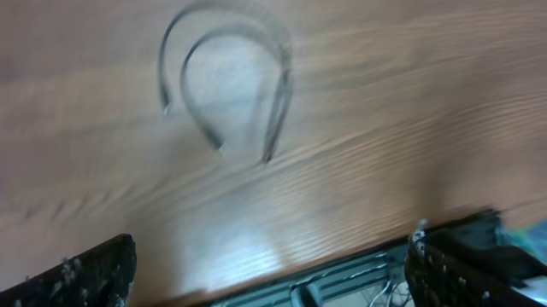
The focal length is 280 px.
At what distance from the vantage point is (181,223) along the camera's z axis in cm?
41.3

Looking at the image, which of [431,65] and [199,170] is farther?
[431,65]

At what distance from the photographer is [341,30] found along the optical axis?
42.8cm

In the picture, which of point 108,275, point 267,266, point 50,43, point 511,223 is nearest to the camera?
point 108,275

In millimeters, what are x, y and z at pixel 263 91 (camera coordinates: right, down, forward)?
(-16, -93, 415)

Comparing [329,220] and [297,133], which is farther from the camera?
[329,220]

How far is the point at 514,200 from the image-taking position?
0.544 metres

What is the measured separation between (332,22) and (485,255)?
1.271 ft

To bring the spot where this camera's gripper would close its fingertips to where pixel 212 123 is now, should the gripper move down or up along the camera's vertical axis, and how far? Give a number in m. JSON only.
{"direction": "up", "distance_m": 0.079}

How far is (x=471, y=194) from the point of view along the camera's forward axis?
0.520m

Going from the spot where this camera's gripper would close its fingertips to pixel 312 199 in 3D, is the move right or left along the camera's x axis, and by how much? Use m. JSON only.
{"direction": "right", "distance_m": 0.063}

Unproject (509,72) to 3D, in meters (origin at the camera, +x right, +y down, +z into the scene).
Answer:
(0.431, -0.151, 0.504)

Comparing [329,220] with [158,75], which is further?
[329,220]

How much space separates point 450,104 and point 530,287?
0.295 metres

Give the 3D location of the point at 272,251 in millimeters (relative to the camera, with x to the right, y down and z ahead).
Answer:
(-4, 159, 449)

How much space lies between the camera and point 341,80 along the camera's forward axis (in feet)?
1.437

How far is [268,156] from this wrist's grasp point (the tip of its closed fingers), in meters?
0.335

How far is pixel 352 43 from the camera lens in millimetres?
434

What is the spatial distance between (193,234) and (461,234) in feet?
1.538

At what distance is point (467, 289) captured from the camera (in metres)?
0.067

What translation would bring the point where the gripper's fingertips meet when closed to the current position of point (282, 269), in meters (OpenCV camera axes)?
(0.014, 0.158, 0.362)

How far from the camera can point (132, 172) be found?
0.390 meters

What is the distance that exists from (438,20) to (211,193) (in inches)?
18.45

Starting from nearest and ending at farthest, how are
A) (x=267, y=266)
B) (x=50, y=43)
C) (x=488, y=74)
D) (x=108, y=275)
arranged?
(x=108, y=275), (x=50, y=43), (x=267, y=266), (x=488, y=74)

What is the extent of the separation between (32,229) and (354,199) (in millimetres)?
473

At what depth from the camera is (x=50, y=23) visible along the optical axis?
1.141 feet

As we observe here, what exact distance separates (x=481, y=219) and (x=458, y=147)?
14.3cm
